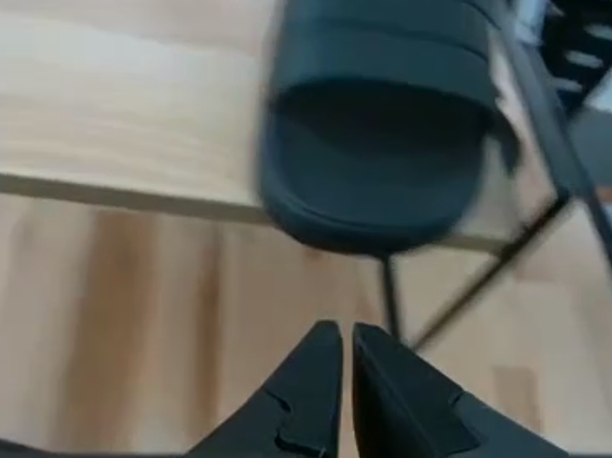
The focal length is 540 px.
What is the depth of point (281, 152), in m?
0.191
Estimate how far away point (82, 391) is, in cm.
29.7
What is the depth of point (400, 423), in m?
0.071
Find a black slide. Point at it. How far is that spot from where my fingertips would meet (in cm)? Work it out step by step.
Where the fingertips would meet: at (354, 350), depth: about 11.0 cm
Black slide: at (380, 116), depth: about 20.5 cm
Ahead = object depth - fingertip depth = 20.5 - 11.0 = 9.5 cm
Right of the fingertips: about 1.9 cm
Down from the fingertips: about -7.2 cm
Straight-line distance = sqrt(ahead^2 + right^2 + down^2) = sqrt(9.5^2 + 1.9^2 + (-7.2)^2) = 12.1 cm
